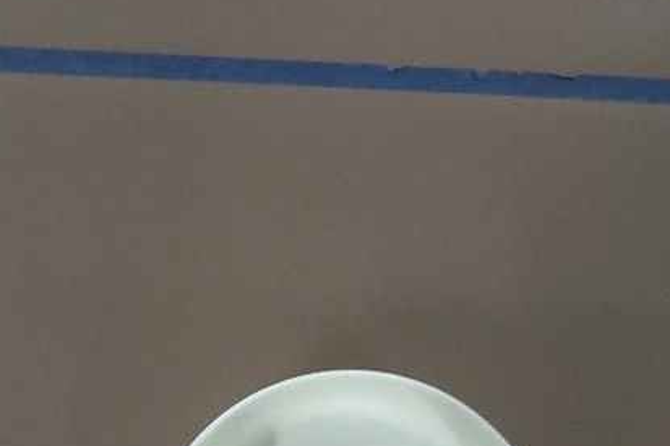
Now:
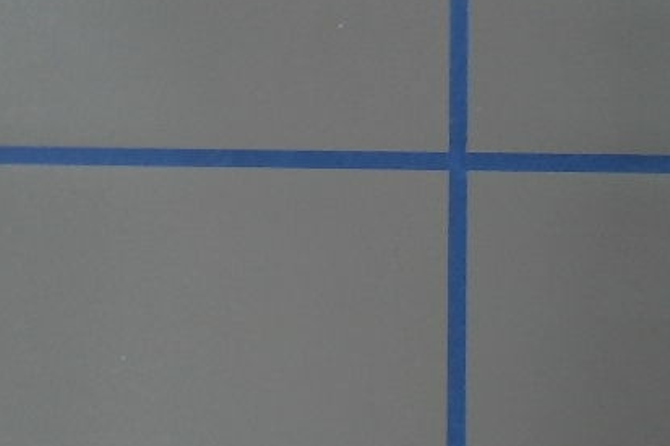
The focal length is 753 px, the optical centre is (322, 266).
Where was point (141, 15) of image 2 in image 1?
out of view
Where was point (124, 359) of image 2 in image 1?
out of view
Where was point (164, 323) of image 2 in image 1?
out of view
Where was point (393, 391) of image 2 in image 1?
out of view
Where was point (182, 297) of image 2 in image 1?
out of view
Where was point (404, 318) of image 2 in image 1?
out of view
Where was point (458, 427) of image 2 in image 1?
out of view
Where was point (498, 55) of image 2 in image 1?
out of view
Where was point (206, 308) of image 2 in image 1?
out of view
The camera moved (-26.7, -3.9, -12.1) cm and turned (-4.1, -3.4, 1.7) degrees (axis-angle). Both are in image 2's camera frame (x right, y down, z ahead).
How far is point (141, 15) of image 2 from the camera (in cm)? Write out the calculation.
In image 1: out of view, so can't triangulate
Depth by eye ~ 41.0 cm
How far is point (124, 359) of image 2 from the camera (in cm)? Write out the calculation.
In image 1: out of view, so can't triangulate
Depth by eye ~ 40.4 cm
